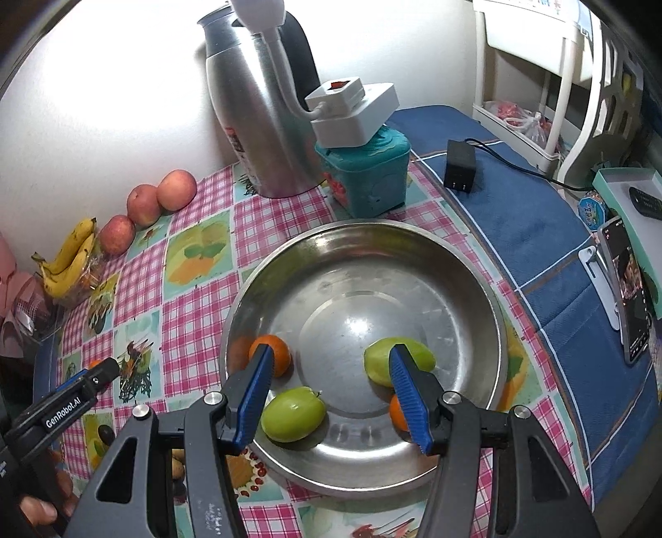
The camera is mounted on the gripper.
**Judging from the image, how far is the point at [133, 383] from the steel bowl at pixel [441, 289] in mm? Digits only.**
377

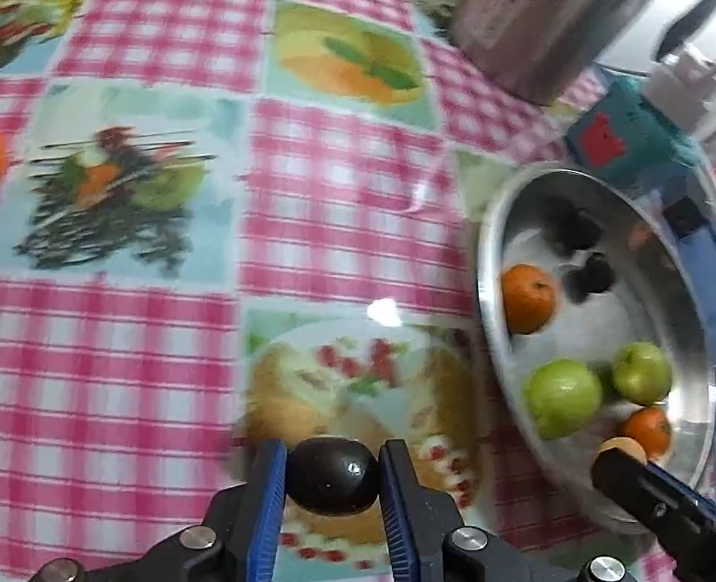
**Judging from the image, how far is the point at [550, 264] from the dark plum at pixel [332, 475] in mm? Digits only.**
226

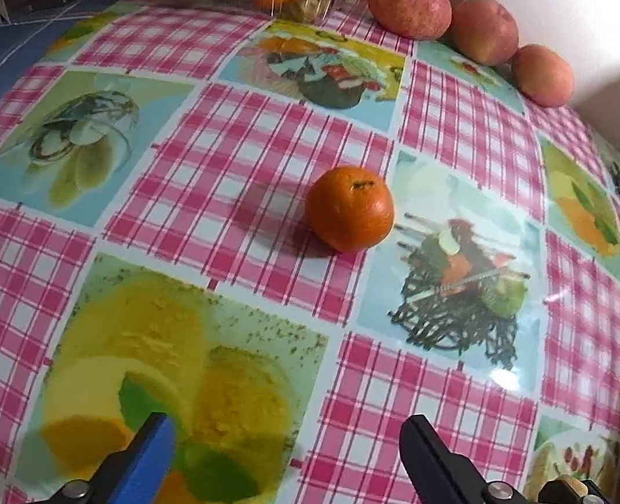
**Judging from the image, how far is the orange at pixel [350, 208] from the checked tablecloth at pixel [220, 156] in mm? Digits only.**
81

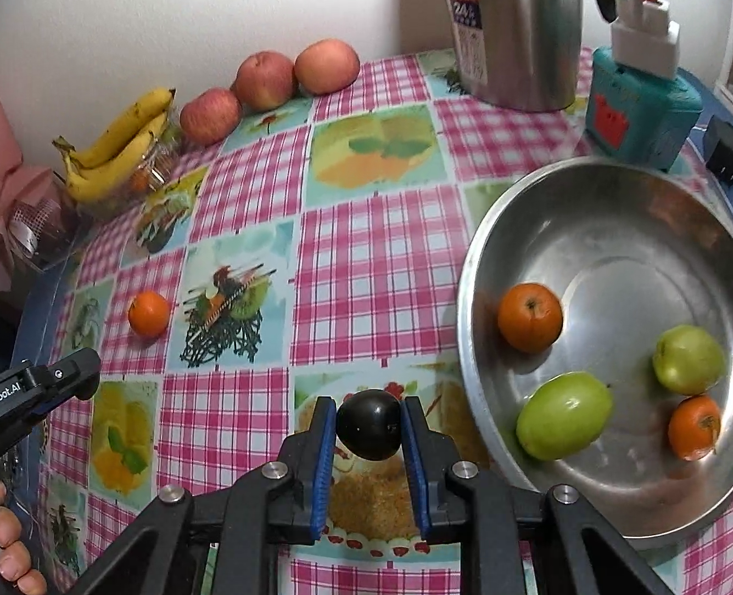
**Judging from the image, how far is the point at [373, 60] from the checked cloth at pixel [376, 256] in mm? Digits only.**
308

